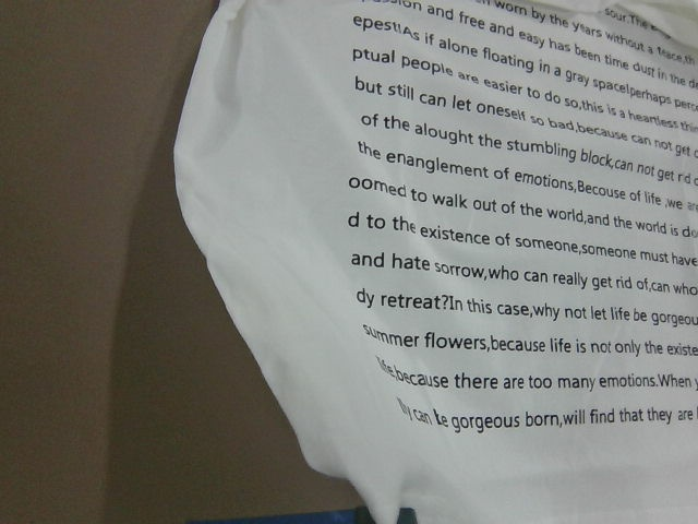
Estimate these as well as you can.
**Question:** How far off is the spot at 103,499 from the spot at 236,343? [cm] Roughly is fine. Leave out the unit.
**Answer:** 9

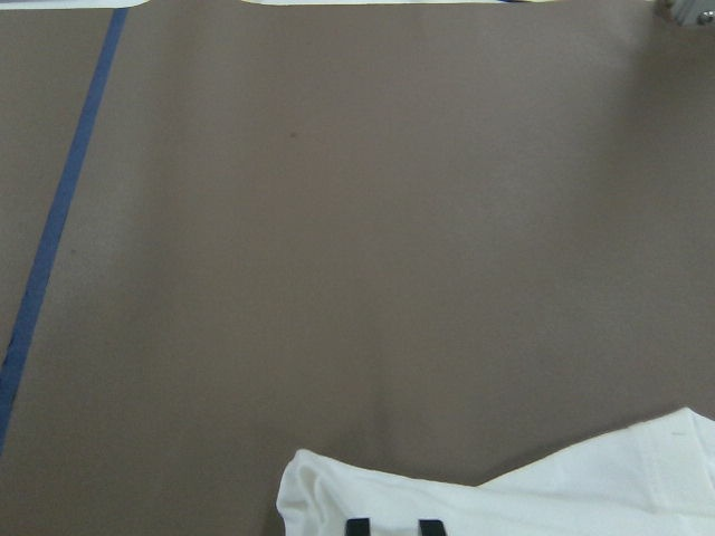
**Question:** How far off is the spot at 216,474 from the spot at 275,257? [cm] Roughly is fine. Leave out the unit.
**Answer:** 10

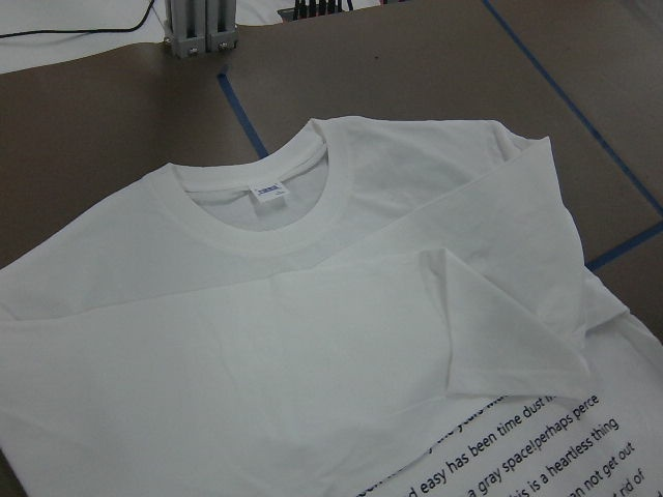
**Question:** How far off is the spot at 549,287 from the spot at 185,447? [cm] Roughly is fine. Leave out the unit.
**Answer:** 34

